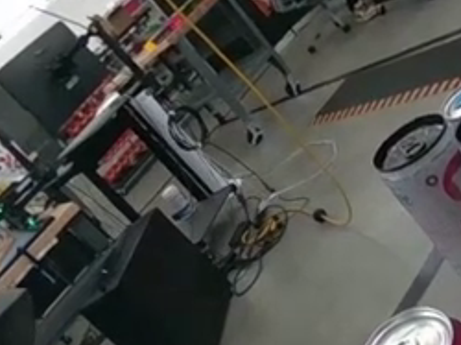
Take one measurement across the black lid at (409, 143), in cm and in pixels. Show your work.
Actual span ≈ 5.2 cm
Edge pixels: (379, 169), (441, 117)
Span in pixels = √((441 − 379)² + (169 − 117)²) = 81 px
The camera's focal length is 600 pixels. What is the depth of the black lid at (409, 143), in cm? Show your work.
Depth = focal length × actual span ÷ span in pixels = 600 × 5.2 ÷ 81 = 38.5 cm
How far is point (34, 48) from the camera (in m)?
3.148
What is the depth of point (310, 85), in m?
4.330
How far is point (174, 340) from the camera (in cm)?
240.3
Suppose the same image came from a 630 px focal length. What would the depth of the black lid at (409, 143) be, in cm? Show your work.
Depth = focal length × actual span ÷ span in pixels = 630 × 5.2 ÷ 81 = 40.4 cm
